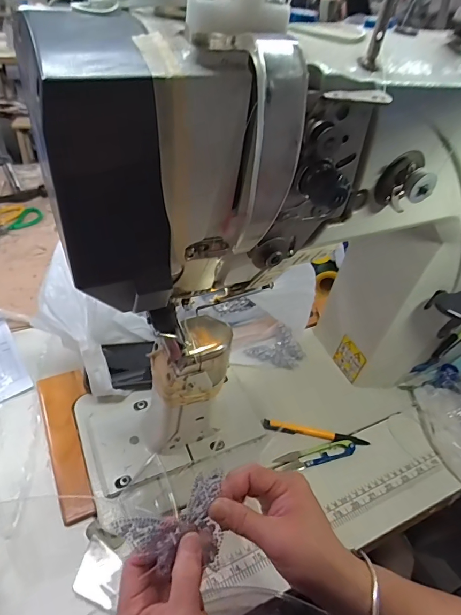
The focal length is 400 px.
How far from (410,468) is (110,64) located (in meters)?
0.519

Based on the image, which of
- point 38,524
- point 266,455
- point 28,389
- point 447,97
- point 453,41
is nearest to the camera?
point 447,97

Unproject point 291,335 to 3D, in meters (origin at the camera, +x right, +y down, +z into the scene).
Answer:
(0.093, 0.043, 0.612)

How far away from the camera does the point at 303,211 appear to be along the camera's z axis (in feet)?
0.853

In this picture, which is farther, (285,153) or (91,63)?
(285,153)

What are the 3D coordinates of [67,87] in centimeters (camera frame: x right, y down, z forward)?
(-6.9, -9.2, 16.8)

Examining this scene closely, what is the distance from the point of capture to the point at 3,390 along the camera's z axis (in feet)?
1.788

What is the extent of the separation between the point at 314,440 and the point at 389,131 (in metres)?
0.382

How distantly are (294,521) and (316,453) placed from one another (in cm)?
19.7

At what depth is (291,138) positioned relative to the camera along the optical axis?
0.620ft

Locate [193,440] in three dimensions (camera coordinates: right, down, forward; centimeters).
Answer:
(-4.4, 15.9, 48.0)

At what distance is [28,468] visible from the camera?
0.458 m

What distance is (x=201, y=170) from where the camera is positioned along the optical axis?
21.3 cm

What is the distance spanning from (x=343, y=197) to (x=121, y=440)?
0.382 meters

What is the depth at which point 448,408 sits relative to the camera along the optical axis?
529 millimetres

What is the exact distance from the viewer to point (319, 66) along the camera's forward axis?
0.214 m

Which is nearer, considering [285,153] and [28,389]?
[285,153]

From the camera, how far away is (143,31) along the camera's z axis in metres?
0.191

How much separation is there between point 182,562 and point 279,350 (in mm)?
348

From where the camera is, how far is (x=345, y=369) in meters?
0.588

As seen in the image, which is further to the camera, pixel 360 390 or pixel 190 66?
pixel 360 390

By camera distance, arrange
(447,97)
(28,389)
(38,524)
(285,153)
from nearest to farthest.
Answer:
1. (285,153)
2. (447,97)
3. (38,524)
4. (28,389)

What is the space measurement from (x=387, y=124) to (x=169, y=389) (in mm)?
280
